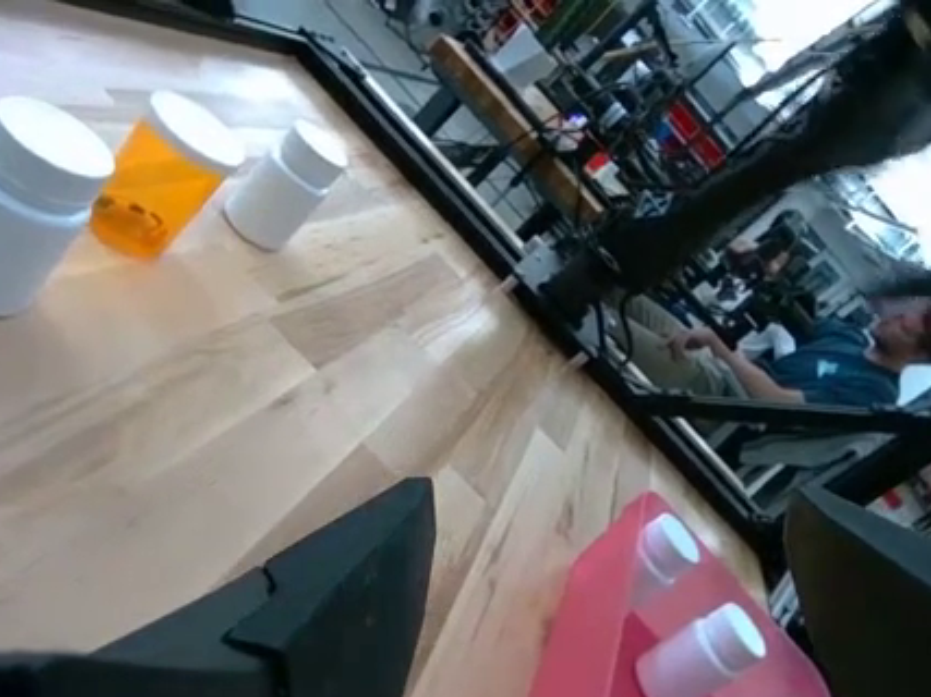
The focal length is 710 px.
How close are the fingertips to the white cap at 182,120, distance-wise? [mm]
=> around 302 millimetres
How far left or right should I steer the arm to line up with the smooth white bottle at 698,661? [mm]
=> right by 71 millimetres
Distance the end effector must still advance to draw level with the smooth white bottle at 698,661? [mm]
=> around 233 millimetres
The smooth white bottle at 698,661: how far above or below the gripper axis, as the wrist camera sees it? [mm]
=> down by 226 millimetres
